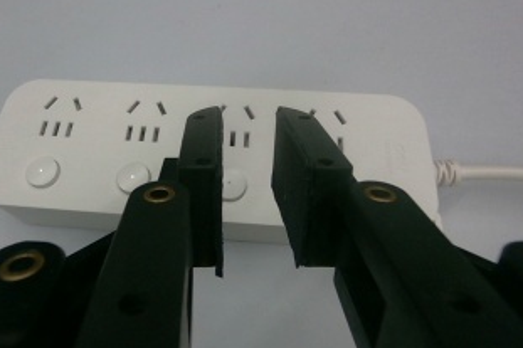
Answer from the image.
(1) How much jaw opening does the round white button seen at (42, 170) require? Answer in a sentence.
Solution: The width across the round white button seen at (42, 170) works out to 0.014 m.
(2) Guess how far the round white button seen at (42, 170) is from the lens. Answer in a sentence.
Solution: The picture puts the round white button seen at (42, 170) at a depth of 0.161 m.
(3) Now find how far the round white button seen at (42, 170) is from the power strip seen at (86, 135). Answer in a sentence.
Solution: In the real scene, the power strip seen at (86, 135) and the round white button seen at (42, 170) are separated by 0.025 m, point to point.
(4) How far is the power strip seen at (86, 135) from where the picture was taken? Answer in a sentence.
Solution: The power strip seen at (86, 135) sits 0.170 m from the camera.
